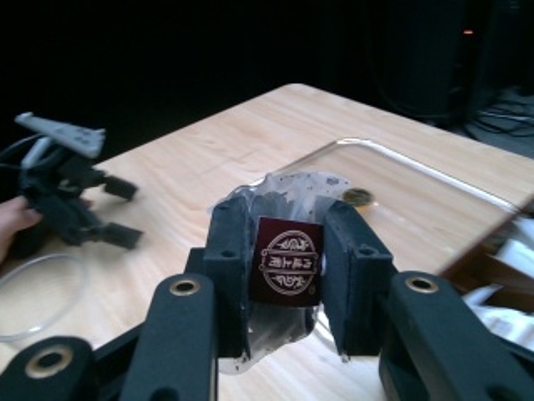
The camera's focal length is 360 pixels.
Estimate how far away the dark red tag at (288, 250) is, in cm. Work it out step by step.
Real size ≈ 2.2 cm
Edges: (283, 305), (292, 220)
Apparent size = √((292 − 283)² + (305 − 220)²) = 85 px
Depth = focal length × real size ÷ apparent size = 360 × 2.2 ÷ 85 = 9.3 cm
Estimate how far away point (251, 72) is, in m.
1.581
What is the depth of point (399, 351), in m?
0.068
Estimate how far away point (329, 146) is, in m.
0.515
